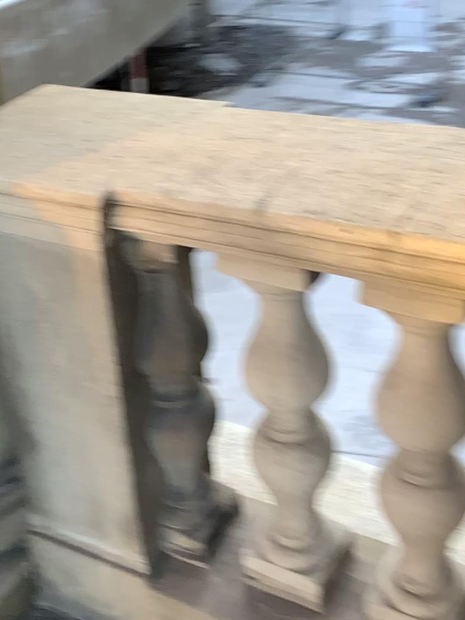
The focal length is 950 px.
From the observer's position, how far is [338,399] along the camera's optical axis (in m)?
1.87

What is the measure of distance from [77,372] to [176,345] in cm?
17

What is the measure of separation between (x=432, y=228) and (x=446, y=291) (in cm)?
13

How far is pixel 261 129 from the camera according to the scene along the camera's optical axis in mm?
1419

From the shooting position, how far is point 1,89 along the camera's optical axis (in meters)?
2.10

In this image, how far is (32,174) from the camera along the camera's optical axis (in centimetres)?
137

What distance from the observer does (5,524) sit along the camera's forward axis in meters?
1.98

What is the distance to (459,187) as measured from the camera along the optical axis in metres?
1.20

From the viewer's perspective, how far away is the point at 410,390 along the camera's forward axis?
1397 millimetres

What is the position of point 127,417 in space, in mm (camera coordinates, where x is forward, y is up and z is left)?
(1654, -183, 181)

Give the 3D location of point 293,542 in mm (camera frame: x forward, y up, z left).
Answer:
(1703, -399, -103)

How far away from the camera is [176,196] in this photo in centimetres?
129

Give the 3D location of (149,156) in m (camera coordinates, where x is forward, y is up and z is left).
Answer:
(1.37, 0.22, 0.12)

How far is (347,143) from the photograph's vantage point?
4.42 feet

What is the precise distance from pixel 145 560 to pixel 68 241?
2.17 feet
